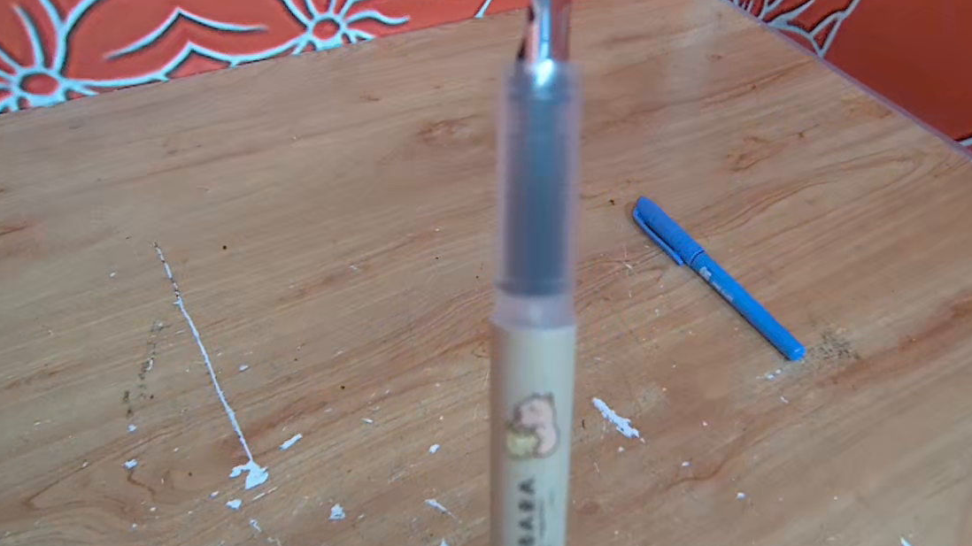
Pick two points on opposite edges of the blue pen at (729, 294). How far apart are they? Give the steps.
Real span: about 13.3 cm
Edges: (636, 204), (797, 359)
Apparent span = sqrt((797 - 636)^2 + (359 - 204)^2) = 223 px
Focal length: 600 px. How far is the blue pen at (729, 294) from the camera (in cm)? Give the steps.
Distance = focal length * real span / apparent span = 600 * 13.3 / 223 = 35.8 cm
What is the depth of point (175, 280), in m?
0.35
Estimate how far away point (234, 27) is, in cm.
52.4
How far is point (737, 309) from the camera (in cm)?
35.0
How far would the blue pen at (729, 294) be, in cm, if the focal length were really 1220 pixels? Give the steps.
Distance = focal length * real span / apparent span = 1220 * 13.3 / 223 = 72.8 cm
